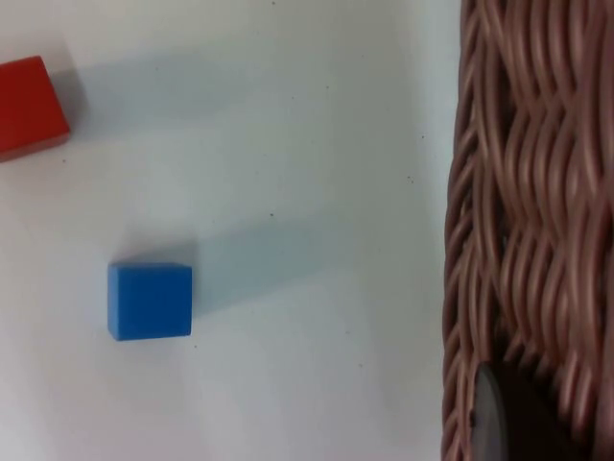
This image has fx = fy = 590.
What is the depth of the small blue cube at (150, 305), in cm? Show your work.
Real size ≈ 3.0 cm
Edges: (150, 262), (150, 338)
Size in pixels = 338 - 262 = 76 px
Depth = focal length · real size / size in pixels = 590 · 3.0 / 76 = 23.3 cm
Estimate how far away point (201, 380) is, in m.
0.268
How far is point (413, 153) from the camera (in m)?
0.319
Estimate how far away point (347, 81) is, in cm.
30.2
